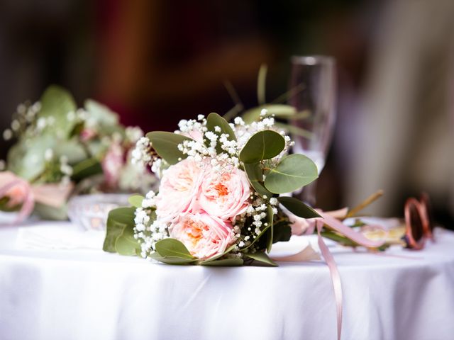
Operator: i need the depth for the pale pink flower at [203, 234]
Robot: 1068 mm
Operator: Tell me how far into the scene point [64, 117] sits, measured from the camera.
Robot: 1599 mm
Operator: Tell me the distance from the viewpoint to the bridal bouquet at [214, 195].
Robot: 1075 mm
Operator: From this vantage point, how far off is the champagne flute?
Robot: 1516 mm
Operator: Report the point-to-point distance between the pink garden rose at [179, 190] and the bridal bouquet at [214, 195].
Robot: 44 mm
Operator: how about the pink garden rose at [179, 190], is it farther than 600 mm from the camera
Robot: yes
Operator: I'd like the distance from the camera to the copper colored object.
Robot: 1298 mm
Operator: I'm trying to figure out how much farther back point [86, 207] is than point [260, 231]. Any idea?
Robot: 257 mm
